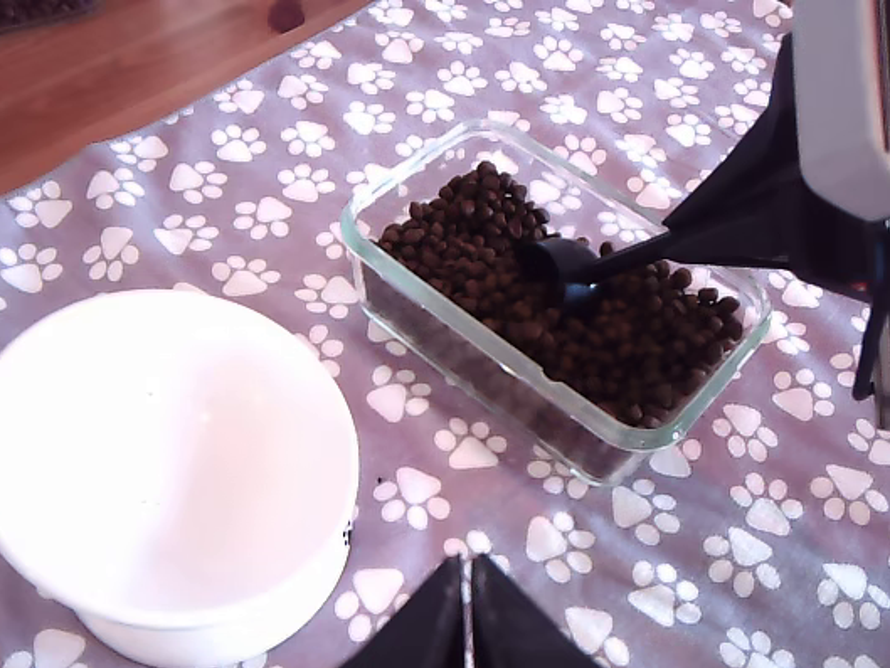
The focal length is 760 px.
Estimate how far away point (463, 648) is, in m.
0.116
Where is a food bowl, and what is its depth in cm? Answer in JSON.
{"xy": [162, 445], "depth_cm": 30.1}
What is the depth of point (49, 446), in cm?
26.2
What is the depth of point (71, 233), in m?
0.411
